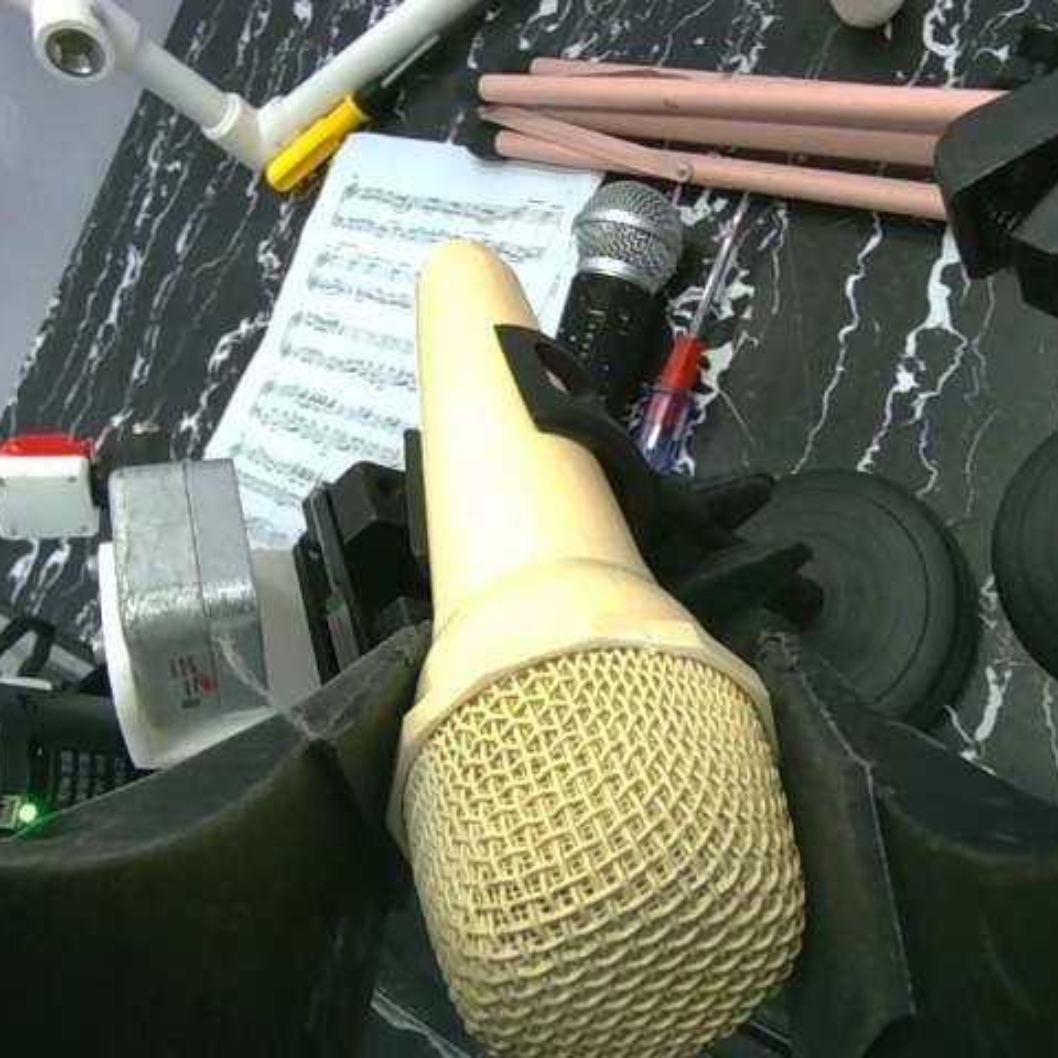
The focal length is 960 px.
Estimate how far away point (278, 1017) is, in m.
0.081
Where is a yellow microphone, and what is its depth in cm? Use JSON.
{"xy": [587, 799], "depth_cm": 9.7}
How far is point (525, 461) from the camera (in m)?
0.167
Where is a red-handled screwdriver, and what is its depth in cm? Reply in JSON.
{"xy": [666, 413], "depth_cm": 41.5}
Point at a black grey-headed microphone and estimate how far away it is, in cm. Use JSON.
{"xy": [627, 230], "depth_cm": 42.0}
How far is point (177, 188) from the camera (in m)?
0.704
